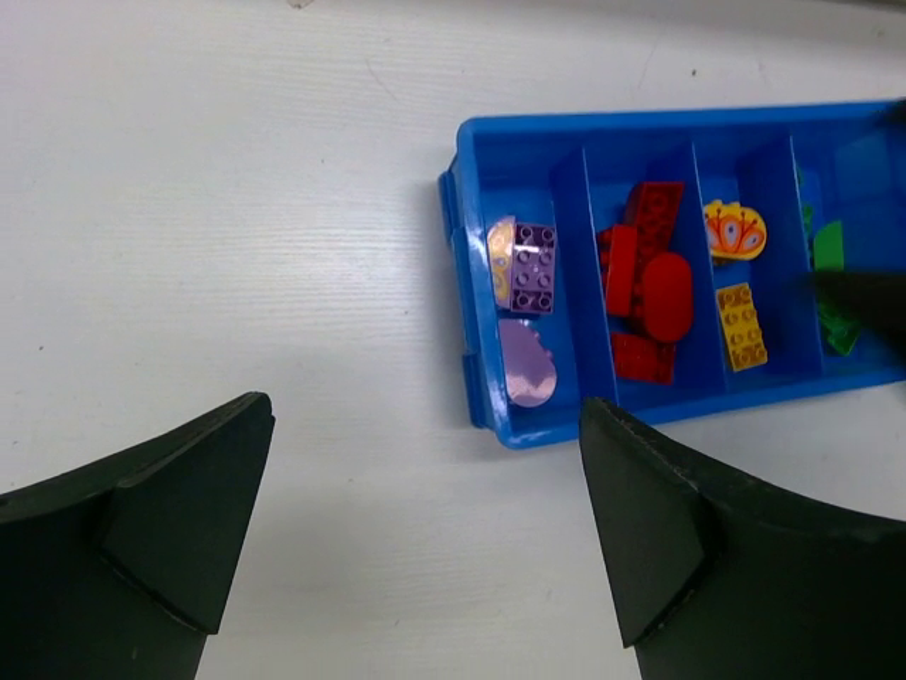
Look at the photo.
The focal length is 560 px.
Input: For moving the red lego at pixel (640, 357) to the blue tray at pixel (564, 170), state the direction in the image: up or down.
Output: up
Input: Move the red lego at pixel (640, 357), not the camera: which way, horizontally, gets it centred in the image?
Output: left
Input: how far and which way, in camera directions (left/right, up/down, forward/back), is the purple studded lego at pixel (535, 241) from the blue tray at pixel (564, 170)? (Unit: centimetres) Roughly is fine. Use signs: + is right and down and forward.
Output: (-2, +5, +0)
